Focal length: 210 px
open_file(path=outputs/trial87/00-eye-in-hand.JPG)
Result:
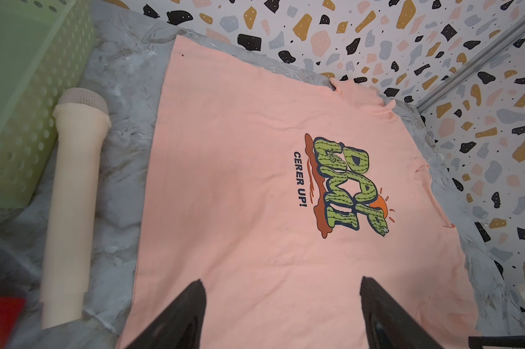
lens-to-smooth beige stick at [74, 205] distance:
202 millimetres
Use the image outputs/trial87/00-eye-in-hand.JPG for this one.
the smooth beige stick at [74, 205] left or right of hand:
Left
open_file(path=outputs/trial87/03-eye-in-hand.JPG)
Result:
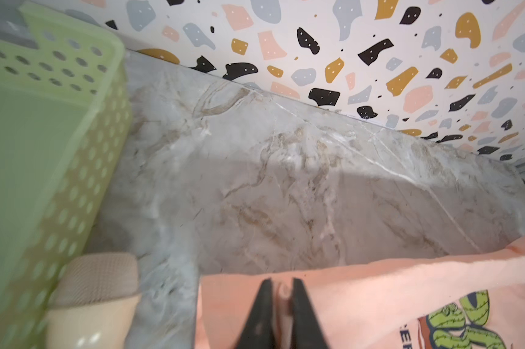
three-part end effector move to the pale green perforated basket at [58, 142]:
Left by 204 millimetres / up by 29 millimetres / forward by 123 millimetres
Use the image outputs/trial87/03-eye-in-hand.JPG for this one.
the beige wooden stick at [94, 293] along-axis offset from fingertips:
24 millimetres
